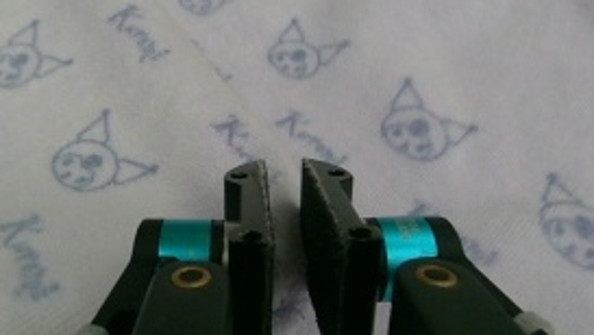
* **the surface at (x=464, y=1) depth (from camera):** 194 mm
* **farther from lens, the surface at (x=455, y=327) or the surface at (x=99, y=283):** The surface at (x=99, y=283)
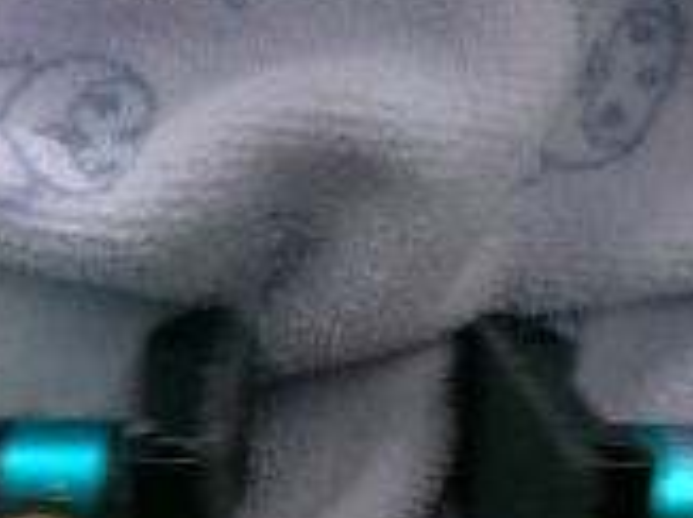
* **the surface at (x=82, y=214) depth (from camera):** 93 mm
